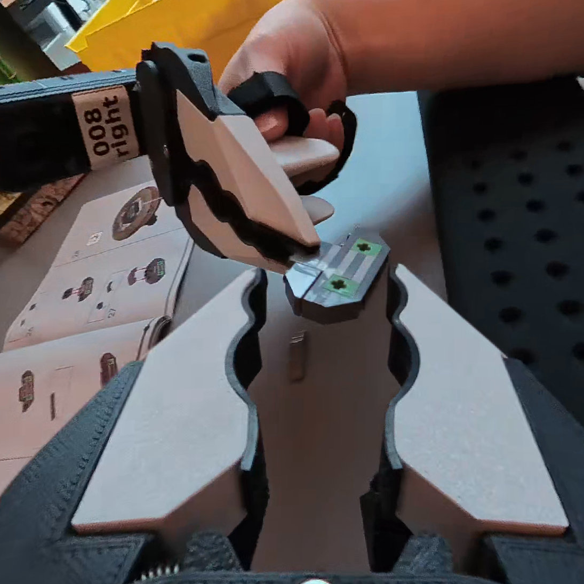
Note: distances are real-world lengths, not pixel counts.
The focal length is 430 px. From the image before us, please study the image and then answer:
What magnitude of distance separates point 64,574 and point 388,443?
0.050 meters

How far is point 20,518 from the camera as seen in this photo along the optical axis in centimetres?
6.6

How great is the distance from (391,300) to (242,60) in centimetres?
16.2

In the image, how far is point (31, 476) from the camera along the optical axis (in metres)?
0.073

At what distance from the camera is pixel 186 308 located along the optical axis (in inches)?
12.63

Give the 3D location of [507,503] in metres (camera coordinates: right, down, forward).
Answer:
(0.033, 0.032, 0.061)

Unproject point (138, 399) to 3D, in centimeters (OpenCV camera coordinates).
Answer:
(-2.9, 2.1, 8.6)

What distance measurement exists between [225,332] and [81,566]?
0.054 m

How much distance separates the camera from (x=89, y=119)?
236mm

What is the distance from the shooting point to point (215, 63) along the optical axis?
0.528m

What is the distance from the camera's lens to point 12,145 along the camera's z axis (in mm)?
215

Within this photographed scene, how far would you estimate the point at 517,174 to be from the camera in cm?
22.9

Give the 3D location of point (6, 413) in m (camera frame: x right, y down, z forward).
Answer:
(-0.201, 0.088, 0.324)

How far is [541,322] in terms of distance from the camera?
0.572ft

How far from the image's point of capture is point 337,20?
25.3 centimetres
